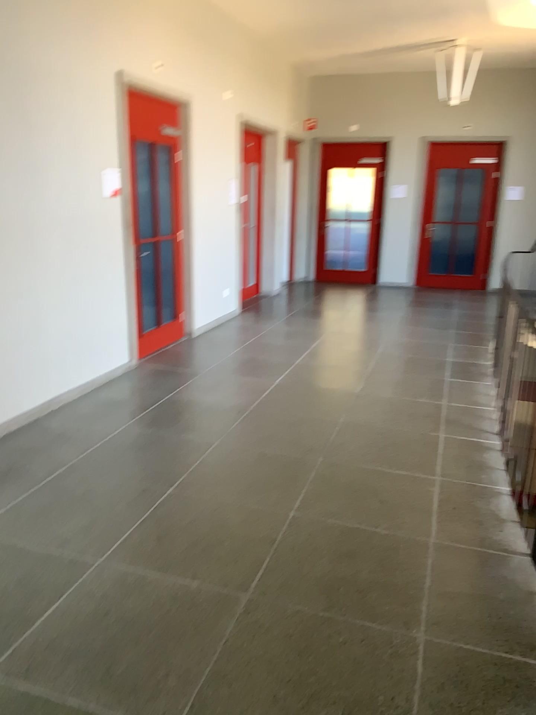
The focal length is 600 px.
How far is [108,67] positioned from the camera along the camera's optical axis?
4461 mm

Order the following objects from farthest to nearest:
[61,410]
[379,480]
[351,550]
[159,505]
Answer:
1. [61,410]
2. [379,480]
3. [159,505]
4. [351,550]

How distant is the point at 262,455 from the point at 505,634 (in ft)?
5.78

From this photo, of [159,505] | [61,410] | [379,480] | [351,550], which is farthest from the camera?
[61,410]

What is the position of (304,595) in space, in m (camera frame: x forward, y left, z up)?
(2.41, -0.15, -0.99)

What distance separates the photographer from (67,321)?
441 cm

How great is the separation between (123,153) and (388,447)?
308 cm

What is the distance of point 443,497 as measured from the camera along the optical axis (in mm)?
3184

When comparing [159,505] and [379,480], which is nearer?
[159,505]

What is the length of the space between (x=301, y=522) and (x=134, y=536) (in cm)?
81

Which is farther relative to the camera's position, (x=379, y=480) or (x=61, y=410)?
(x=61, y=410)

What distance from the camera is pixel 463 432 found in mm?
4051

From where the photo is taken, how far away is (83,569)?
8.28 ft

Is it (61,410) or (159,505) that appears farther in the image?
(61,410)

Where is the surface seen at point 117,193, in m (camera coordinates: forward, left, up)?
(4.79, 1.20, 1.26)

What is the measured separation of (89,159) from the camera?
14.4ft

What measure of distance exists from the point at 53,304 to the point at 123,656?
2.79 m

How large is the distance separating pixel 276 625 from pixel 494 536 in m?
1.21

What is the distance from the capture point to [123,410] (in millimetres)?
4371

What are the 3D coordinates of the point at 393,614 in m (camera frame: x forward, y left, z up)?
(2.30, -0.49, -1.02)

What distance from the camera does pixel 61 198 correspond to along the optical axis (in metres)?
4.17

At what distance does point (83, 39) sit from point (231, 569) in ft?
12.2

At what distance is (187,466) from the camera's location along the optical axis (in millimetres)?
3492
